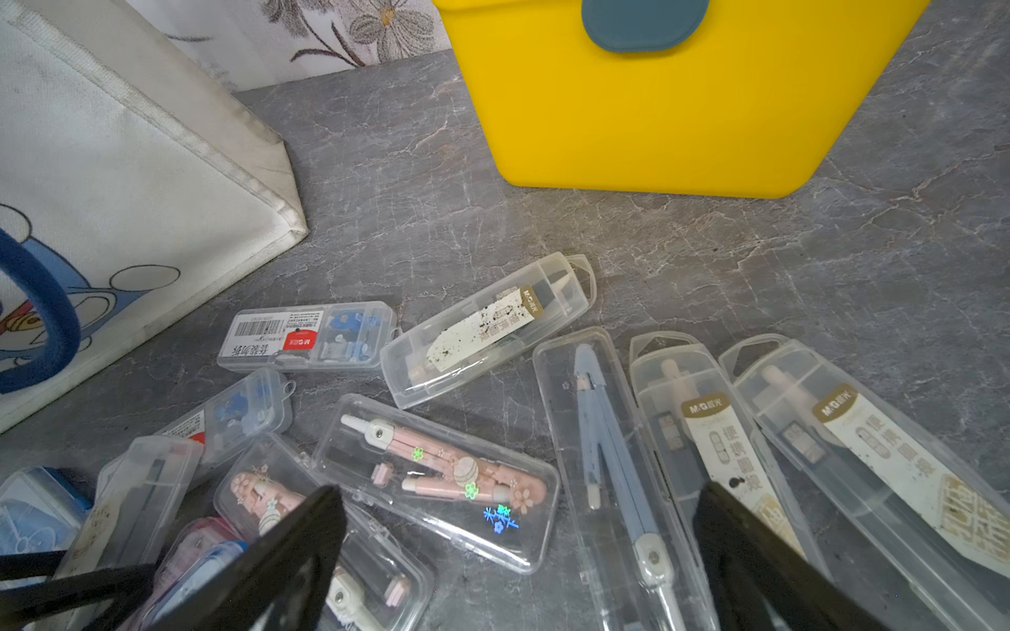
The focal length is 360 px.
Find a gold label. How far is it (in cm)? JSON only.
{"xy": [836, 404], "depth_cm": 16.0}
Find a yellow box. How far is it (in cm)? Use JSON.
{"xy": [724, 114], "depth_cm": 17.8}
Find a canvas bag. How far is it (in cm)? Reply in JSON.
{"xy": [149, 195], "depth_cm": 22.7}
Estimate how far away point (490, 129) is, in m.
0.23
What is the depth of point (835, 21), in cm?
13.6
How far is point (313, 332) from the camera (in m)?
0.24
